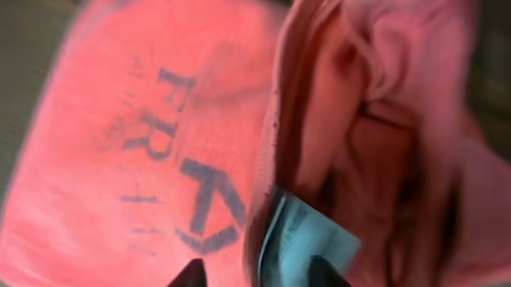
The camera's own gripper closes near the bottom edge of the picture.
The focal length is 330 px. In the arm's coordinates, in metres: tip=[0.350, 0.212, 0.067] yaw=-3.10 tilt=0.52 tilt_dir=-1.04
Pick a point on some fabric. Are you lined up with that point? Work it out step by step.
Fabric: at (154, 166)
Spot straight below the gripper: (259, 277)
Gap right in the image ~ -0.052 m
Gap up in the image ~ 0.034 m
Image right, in the arm's axes = (cos(yaw), sin(yaw)) = (cos(-3.10), sin(-3.10)) = (-0.999, -0.042)
Image up, in the arm's axes = (-sin(yaw), cos(yaw)) = (0.042, -0.999)
Move = gap right * image right + gap up * image up = -0.052 * (-0.999, -0.042) + 0.034 * (0.042, -0.999) = (0.053, -0.032) m
New position = tip + move = (0.350, 0.212) + (0.053, -0.032) = (0.403, 0.180) m
Length of the move = sqrt(0.053**2 + (-0.032)**2) = 0.062 m
Lined up (within 0.02 m)? 0.062 >= 0.02, so no
